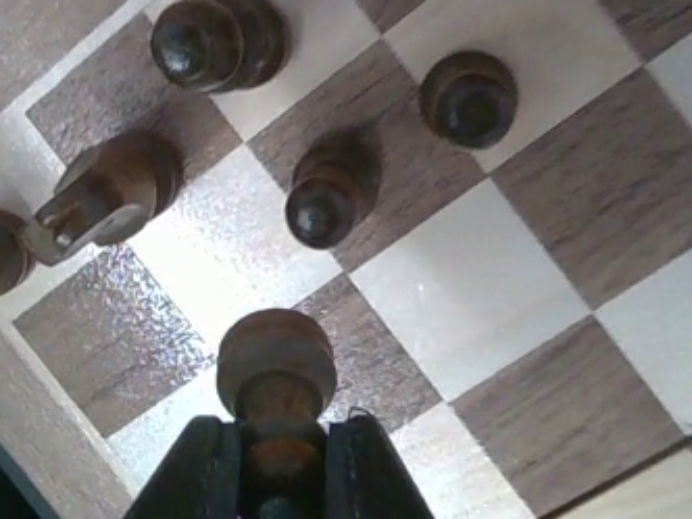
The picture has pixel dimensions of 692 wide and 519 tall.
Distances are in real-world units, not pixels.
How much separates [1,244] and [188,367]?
0.138 feet

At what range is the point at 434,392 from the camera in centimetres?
15.4

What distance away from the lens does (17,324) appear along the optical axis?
0.525 ft

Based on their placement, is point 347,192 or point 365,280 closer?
point 347,192

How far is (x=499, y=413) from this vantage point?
0.154 metres

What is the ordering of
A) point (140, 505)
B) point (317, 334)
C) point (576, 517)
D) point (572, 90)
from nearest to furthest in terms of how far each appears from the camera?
point (140, 505) → point (317, 334) → point (572, 90) → point (576, 517)

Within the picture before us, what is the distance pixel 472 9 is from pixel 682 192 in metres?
0.046

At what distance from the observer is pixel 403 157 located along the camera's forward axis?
14.2 centimetres

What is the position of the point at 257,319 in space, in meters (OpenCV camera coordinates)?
(-0.012, 0.008, 0.108)

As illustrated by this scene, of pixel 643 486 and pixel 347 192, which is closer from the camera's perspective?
pixel 347 192

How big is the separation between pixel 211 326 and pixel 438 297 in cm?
4.3

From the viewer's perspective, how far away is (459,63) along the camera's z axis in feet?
0.419

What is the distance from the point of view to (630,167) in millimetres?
138

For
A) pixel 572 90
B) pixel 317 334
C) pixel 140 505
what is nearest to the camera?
pixel 140 505

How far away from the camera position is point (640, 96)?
0.135 m

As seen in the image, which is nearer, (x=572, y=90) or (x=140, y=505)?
(x=140, y=505)

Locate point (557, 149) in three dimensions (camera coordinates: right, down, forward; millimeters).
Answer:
(35, -19, 139)

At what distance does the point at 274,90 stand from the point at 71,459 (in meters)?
0.087

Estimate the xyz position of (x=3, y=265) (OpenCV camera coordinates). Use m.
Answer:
(-0.063, 0.001, 0.146)

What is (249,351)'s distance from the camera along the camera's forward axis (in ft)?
0.343

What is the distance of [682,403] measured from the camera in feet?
0.489

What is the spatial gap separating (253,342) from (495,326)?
58 millimetres
